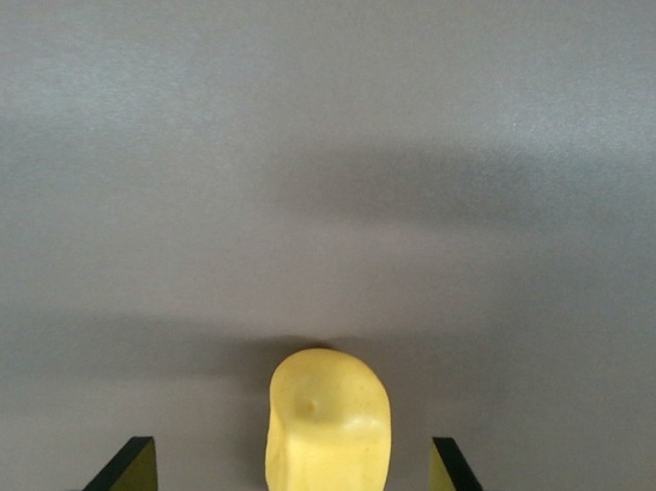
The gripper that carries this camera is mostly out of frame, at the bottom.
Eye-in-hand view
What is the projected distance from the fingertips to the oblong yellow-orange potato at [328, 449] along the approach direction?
Approx. 0.029 m

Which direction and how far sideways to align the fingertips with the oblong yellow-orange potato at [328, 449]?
0.013 m to the right

